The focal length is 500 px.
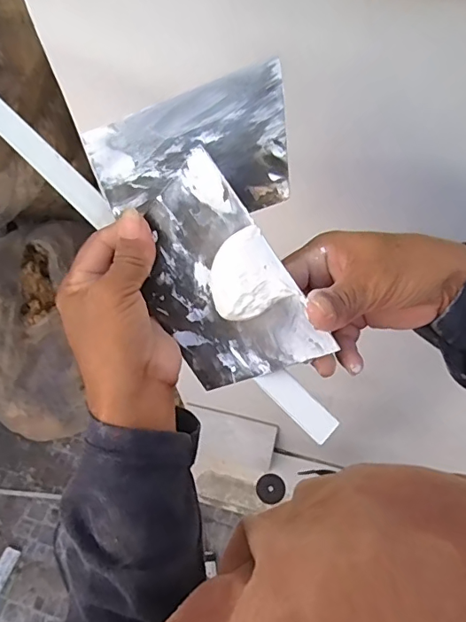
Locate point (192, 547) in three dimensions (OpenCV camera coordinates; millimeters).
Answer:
(-28, 162, 341)

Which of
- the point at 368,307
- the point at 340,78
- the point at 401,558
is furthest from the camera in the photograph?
the point at 340,78

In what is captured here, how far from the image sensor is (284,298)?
0.31 meters

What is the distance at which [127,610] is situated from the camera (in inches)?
11.84

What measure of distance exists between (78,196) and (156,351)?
0.474 feet

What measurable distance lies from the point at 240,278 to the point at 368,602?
182 mm

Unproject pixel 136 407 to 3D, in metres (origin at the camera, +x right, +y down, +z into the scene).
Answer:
(-0.058, 0.058, 0.303)

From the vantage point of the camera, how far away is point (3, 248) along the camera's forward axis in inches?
74.89

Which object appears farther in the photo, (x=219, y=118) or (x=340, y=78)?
(x=340, y=78)

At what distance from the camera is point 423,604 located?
0.21 metres

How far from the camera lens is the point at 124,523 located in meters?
0.30

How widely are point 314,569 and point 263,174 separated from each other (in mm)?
228

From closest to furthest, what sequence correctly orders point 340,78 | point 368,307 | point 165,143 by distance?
1. point 368,307
2. point 165,143
3. point 340,78

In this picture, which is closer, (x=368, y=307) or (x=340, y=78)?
(x=368, y=307)

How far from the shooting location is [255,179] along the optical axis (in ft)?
1.04

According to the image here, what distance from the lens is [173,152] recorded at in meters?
0.34

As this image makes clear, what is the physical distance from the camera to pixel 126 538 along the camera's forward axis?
306mm

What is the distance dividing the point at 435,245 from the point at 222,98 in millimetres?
166

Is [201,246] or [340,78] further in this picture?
[340,78]

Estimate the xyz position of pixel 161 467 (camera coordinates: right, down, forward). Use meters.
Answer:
(-0.045, 0.099, 0.314)

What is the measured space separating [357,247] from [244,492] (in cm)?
173.9

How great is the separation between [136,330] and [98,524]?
0.12 m

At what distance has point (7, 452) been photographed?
2.08 m
